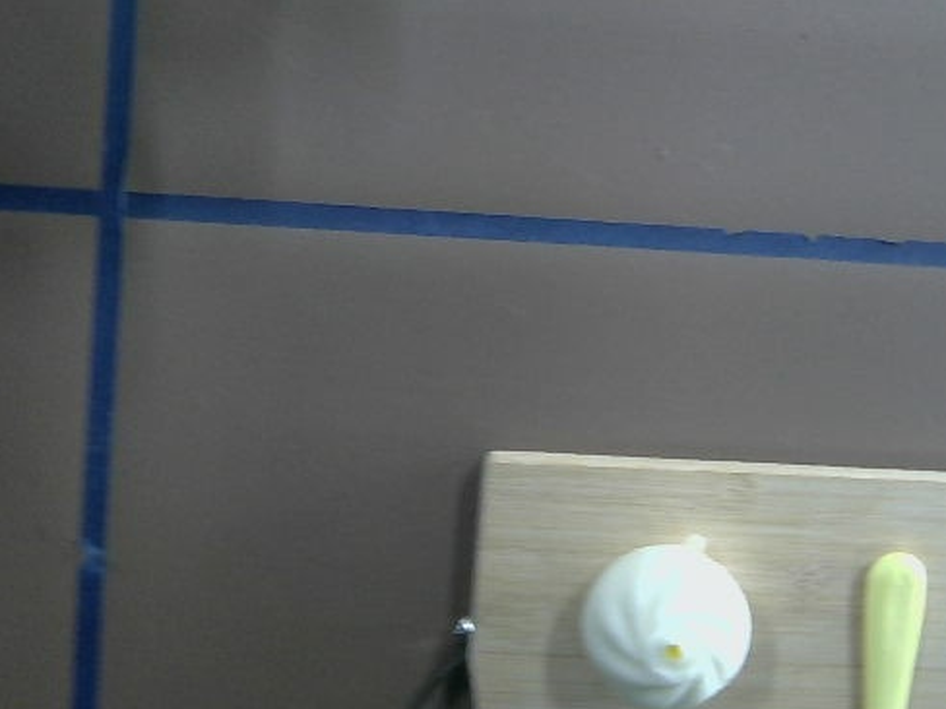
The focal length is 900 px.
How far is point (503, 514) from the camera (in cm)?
29.2
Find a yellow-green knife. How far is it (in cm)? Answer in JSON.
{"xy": [894, 613], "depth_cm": 29.8}
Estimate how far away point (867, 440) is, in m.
0.31
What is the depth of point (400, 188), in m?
0.31
